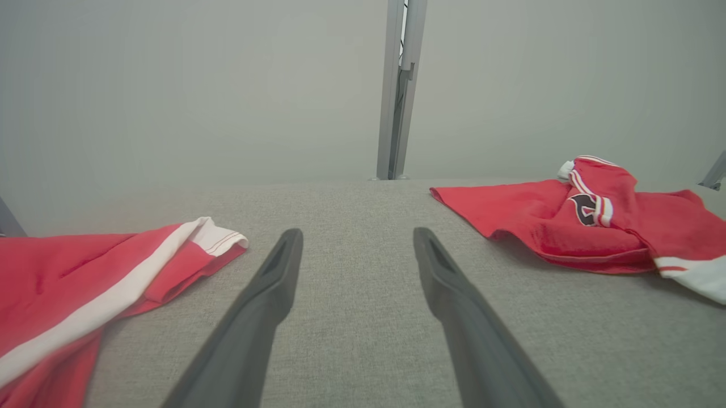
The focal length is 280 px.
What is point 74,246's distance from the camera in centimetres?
21.2

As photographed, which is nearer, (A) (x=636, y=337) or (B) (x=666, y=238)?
(A) (x=636, y=337)

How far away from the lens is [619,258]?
0.231 meters

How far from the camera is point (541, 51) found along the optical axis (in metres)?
0.587

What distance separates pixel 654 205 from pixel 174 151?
837 mm

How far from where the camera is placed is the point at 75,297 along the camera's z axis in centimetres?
18.1

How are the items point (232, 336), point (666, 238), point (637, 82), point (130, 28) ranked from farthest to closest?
point (637, 82) → point (130, 28) → point (666, 238) → point (232, 336)

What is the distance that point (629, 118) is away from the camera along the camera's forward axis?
68.2 cm

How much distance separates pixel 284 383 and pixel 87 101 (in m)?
0.750

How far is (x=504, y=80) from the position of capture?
61.8 cm

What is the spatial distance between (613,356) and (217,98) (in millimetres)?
712

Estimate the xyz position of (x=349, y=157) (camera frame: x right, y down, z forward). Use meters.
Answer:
(-0.032, -0.144, 0.684)

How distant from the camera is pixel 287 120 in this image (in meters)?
0.623

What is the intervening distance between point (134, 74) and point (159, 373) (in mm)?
635

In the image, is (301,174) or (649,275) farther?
(301,174)

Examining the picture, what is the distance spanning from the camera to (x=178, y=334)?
185 mm

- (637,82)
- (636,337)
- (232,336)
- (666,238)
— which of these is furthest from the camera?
(637,82)

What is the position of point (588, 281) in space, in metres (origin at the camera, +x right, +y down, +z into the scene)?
(0.192, 0.056, 0.229)

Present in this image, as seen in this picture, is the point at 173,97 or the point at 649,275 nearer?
the point at 649,275

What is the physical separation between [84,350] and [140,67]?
0.598m

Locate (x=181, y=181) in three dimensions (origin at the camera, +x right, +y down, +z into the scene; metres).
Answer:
(-0.443, -0.087, 0.678)

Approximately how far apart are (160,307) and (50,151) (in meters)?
0.736

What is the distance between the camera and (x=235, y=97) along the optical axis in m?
0.585
